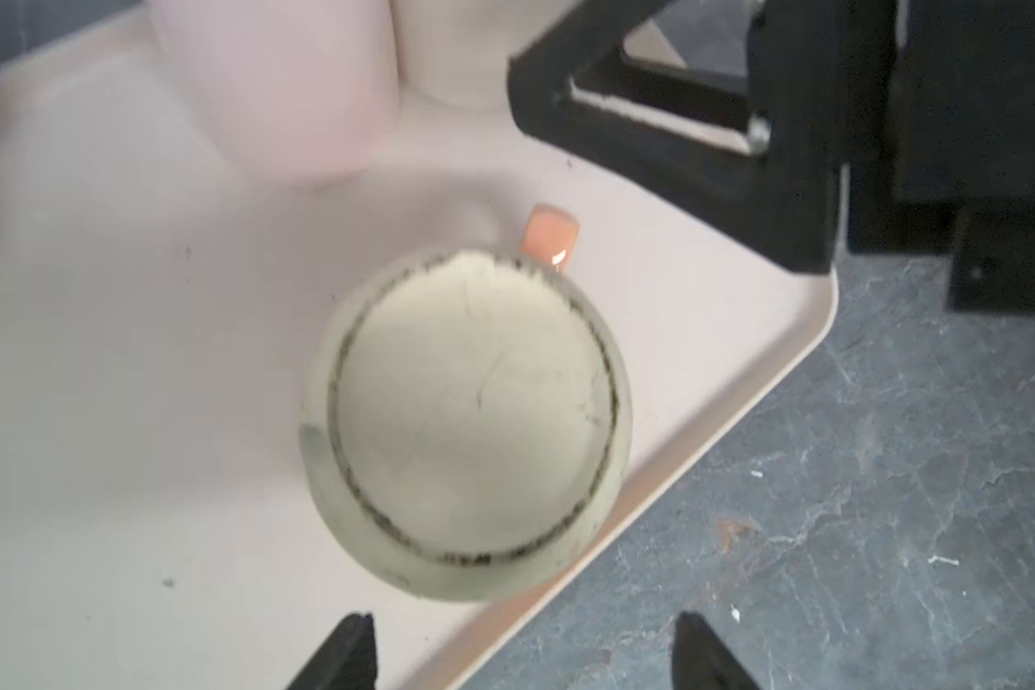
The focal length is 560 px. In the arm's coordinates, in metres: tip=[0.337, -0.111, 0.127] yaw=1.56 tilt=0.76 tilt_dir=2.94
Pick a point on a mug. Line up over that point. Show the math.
Mug: pixel (469, 417)
Spot straight below the gripper: (495, 607)
Offset right in the image ~ -0.007 m
Offset up in the image ~ 0.038 m
Image right, in the arm's axes = (cos(yaw), sin(yaw)) = (cos(1.56), sin(1.56)) = (0.011, 1.000)
Image up, in the arm's axes = (-sin(yaw), cos(yaw)) = (-1.000, 0.011)
Move = offset right * image right + offset up * image up = -0.007 * (0.011, 1.000) + 0.038 * (-1.000, 0.011) = (-0.038, -0.007) m
Goal = tip + move = (0.337, -0.111) + (-0.038, -0.007) = (0.299, -0.118) m
Distance to move = sqrt((-0.038)**2 + (-0.007)**2) = 0.039 m
Lined up to begin with (within 0.02 m)? 0.039 >= 0.02, so no
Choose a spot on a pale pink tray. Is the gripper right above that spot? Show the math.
Pale pink tray: pixel (79, 347)
Spot straight below the gripper: (495, 607)
Offset right in the image ~ -0.141 m
Offset up in the image ~ 0.070 m
Image right, in the arm's axes = (cos(yaw), sin(yaw)) = (cos(1.56), sin(1.56)) = (0.011, 1.000)
Image up, in the arm's axes = (-sin(yaw), cos(yaw)) = (-1.000, 0.011)
Move = offset right * image right + offset up * image up = -0.141 * (0.011, 1.000) + 0.070 * (-1.000, 0.011) = (-0.072, -0.140) m
Goal = tip + move = (0.337, -0.111) + (-0.072, -0.140) = (0.265, -0.251) m
Distance to move = sqrt((-0.072)**2 + (-0.140)**2) = 0.157 m
Lined up (within 0.02 m)? 0.157 >= 0.02, so no
